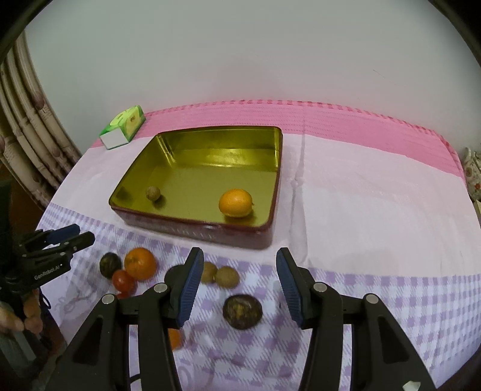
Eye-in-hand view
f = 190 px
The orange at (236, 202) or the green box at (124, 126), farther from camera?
green box
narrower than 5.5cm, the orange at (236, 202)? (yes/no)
Yes.
